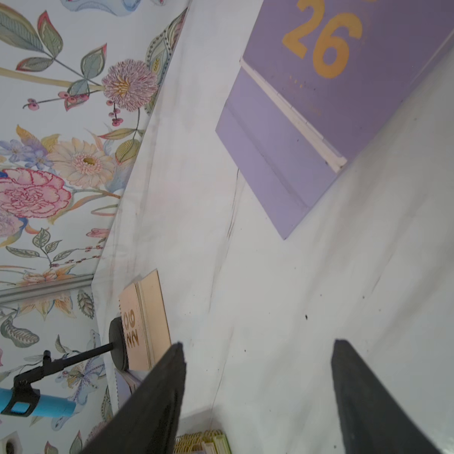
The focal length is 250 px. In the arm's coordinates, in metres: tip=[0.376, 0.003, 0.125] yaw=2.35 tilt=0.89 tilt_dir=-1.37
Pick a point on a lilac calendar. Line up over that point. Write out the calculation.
Lilac calendar: pixel (336, 59)
Going straight down, the gripper lands at: (377, 295)
Offset right in the image: about -0.021 m
Offset up in the image: about 0.150 m
Image right, in the arm's axes = (cos(yaw), sin(yaw)) = (cos(2.35), sin(2.35)) = (-0.703, 0.711)
Image up, in the arm's axes = (-sin(yaw), cos(yaw)) = (-0.711, -0.703)
Move = offset right * image right + offset up * image up = -0.021 * (-0.703, 0.711) + 0.150 * (-0.711, -0.703) = (-0.092, -0.120) m
Target = tip + move = (0.376, 0.003) + (-0.092, -0.120) = (0.284, -0.117) m
Length of the move = sqrt((-0.092)^2 + (-0.120)^2) = 0.151 m
Lined up before moving (within 0.02 m)? 0.151 >= 0.02, so no
